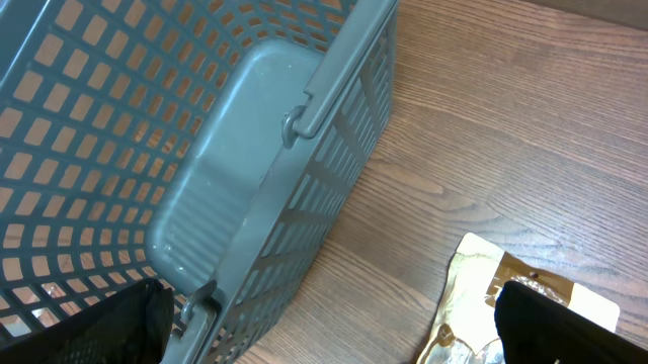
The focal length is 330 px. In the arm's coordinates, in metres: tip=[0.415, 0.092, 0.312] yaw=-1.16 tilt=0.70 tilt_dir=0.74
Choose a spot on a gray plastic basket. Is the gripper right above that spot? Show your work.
Gray plastic basket: at (194, 112)
Where the gripper would land: (392, 262)
Gap right in the image: about -0.250 m
Gap up in the image: about 0.191 m
Image right, in the arm's axes = (cos(yaw), sin(yaw)) = (cos(-1.16), sin(-1.16)) = (0.399, -0.917)
Image up, in the arm's axes = (-sin(yaw), cos(yaw)) = (0.917, 0.399)
Move = gap right * image right + gap up * image up = -0.250 * (0.399, -0.917) + 0.191 * (0.917, 0.399) = (0.075, 0.305) m
New position = tip + move = (0.415, 0.092) + (0.075, 0.305) = (0.490, 0.397) m
Distance to move = sqrt(0.075^2 + 0.305^2) = 0.314 m
Lined up (within 0.02 m)? 0.314 >= 0.02, so no
